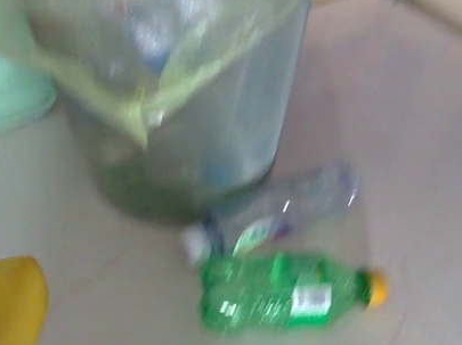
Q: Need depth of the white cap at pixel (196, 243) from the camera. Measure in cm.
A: 39.3
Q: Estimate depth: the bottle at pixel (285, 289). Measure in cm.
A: 35.0
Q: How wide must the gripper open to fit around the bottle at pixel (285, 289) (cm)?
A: 5.6
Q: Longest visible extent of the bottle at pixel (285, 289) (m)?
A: 0.157
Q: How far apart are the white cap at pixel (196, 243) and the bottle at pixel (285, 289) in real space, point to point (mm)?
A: 90
